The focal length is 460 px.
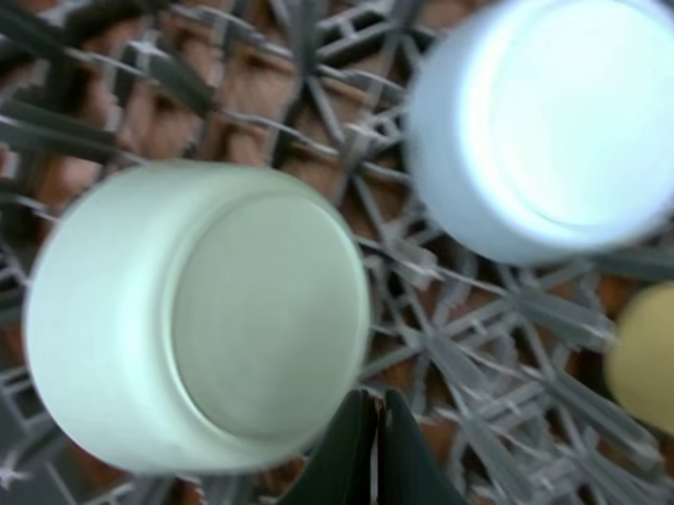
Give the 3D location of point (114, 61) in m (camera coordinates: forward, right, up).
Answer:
(0.232, -0.108, 0.094)

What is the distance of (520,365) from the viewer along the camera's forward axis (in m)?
0.249

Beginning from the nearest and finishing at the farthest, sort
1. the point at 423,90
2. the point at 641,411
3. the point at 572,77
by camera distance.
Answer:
the point at 572,77 < the point at 423,90 < the point at 641,411

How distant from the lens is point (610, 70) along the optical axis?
0.155m

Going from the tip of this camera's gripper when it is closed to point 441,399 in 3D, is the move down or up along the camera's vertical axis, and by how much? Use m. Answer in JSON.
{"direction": "down", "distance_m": 0.048}

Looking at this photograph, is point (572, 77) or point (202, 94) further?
point (202, 94)

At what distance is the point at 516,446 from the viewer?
0.249 meters

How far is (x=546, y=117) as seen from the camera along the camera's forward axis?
0.513 ft

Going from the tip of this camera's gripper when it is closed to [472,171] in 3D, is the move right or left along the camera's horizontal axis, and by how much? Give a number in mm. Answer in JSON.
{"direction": "right", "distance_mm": 41}

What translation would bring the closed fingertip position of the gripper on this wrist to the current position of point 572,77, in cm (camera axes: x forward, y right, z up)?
(6.1, 7.7, 9.7)

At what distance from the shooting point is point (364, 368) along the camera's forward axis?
24.4 cm

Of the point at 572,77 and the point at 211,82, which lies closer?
the point at 572,77

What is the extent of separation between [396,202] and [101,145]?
145mm

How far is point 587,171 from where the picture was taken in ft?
0.518

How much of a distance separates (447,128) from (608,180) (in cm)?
6.2

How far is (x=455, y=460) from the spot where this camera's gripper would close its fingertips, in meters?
0.185

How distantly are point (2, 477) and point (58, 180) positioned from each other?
14.0cm

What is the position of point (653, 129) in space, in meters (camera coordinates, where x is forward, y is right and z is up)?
(0.157, 0.117, 0.045)

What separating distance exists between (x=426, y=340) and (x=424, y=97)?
0.410 feet

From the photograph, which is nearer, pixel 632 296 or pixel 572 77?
pixel 572 77

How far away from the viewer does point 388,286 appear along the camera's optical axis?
242 millimetres

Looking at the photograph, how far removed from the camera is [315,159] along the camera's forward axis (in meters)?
0.245

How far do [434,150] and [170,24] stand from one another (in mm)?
154

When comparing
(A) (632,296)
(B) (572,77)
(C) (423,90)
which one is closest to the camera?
(B) (572,77)

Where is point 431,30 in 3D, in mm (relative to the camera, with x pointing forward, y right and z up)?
(227, 48, 113)

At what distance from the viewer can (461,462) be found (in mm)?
252

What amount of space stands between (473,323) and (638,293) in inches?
3.62
